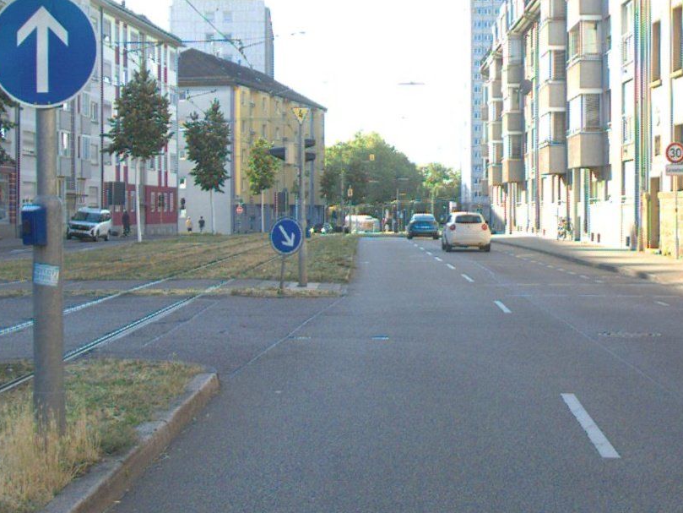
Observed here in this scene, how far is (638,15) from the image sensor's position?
45730 mm

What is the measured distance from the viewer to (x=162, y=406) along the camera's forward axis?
968 centimetres

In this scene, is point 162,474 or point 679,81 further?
point 679,81

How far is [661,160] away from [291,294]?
2216 centimetres

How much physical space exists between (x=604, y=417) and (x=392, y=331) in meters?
7.03

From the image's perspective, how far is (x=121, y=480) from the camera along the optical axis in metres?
7.35

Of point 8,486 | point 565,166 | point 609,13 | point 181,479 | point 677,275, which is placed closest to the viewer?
point 8,486

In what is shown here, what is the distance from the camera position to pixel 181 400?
10005 mm

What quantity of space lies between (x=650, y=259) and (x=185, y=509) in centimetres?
3306

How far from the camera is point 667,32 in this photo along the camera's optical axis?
137ft

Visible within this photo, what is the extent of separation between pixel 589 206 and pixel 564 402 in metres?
46.4

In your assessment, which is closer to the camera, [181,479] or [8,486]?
[8,486]

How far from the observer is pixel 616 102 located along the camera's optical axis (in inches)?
1961

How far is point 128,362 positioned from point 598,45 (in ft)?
141

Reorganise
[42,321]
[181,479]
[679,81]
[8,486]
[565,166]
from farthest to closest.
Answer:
1. [565,166]
2. [679,81]
3. [42,321]
4. [181,479]
5. [8,486]

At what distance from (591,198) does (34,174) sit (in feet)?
121

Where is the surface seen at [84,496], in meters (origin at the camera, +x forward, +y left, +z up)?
(6.79, 1.25, -1.12)

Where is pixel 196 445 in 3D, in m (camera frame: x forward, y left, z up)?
(8.89, 0.93, -1.16)

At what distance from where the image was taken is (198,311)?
2003 centimetres

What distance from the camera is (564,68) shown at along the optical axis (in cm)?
6277

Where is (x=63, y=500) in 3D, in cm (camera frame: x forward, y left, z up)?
(680, 136, -114)

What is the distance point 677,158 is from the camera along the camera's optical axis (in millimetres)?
38848

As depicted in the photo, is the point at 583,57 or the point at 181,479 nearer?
the point at 181,479
